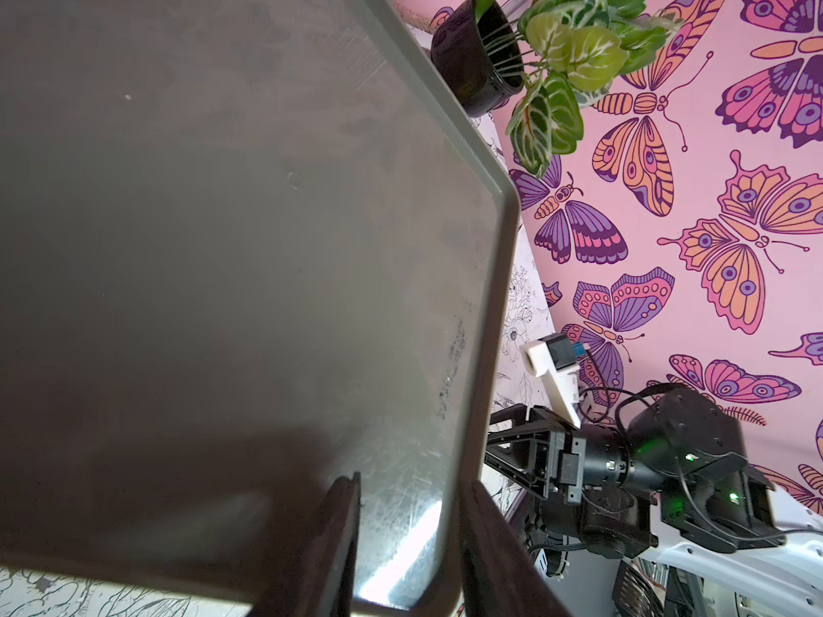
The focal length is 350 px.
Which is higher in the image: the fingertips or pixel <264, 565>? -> The fingertips.
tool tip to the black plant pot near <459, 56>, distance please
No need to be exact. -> Roughly 36 cm.
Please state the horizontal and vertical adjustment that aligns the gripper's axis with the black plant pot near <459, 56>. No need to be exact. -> Right 4 cm, then up 13 cm.
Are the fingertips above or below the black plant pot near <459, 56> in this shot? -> Below.
